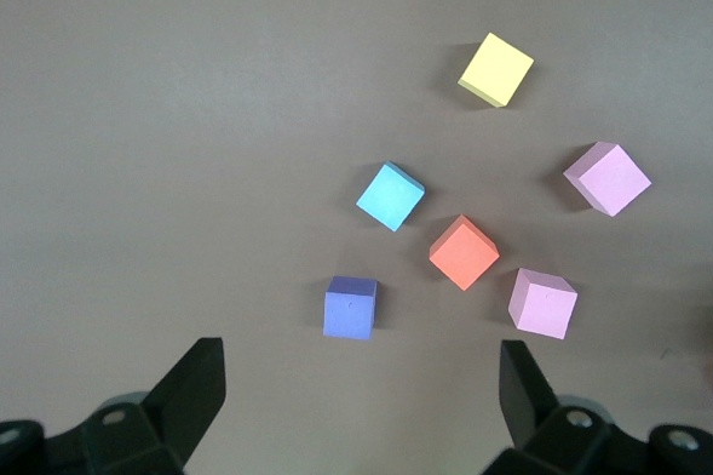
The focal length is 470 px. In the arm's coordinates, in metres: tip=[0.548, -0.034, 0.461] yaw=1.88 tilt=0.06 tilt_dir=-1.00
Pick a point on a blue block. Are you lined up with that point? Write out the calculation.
Blue block: at (394, 193)
Going straight down, the gripper lands at: (402, 205)
Gap right in the image: about -0.011 m
Gap up in the image: about 0.015 m
Image right, in the arm's axes = (cos(yaw), sin(yaw)) = (cos(1.88), sin(1.88)) = (-0.304, 0.953)
Image up, in the arm's axes = (-sin(yaw), cos(yaw)) = (-0.953, -0.304)
Move = gap right * image right + gap up * image up = -0.011 * (-0.304, 0.953) + 0.015 * (-0.953, -0.304) = (-0.011, -0.015) m
New position = tip + move = (0.548, -0.034) + (-0.011, -0.015) = (0.537, -0.049) m
Distance to move = sqrt((-0.011)^2 + (-0.015)^2) = 0.019 m
Lined up (within 0.02 m)? 0.019 < 0.02, so yes
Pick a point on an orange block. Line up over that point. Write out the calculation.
Orange block: at (464, 253)
Going straight down, the gripper lands at: (402, 205)
Gap right in the image: about 0.073 m
Gap up in the image: about -0.060 m
Image right, in the arm's axes = (cos(yaw), sin(yaw)) = (cos(1.88), sin(1.88)) = (-0.304, 0.953)
Image up, in the arm's axes = (-sin(yaw), cos(yaw)) = (-0.953, -0.304)
Move = gap right * image right + gap up * image up = 0.073 * (-0.304, 0.953) + (-0.060) * (-0.953, -0.304) = (0.035, 0.088) m
New position = tip + move = (0.548, -0.034) + (0.035, 0.088) = (0.583, 0.054) m
Distance to move = sqrt(0.035^2 + 0.088^2) = 0.095 m
Already lined up (within 0.02 m)? 0.095 >= 0.02, so no
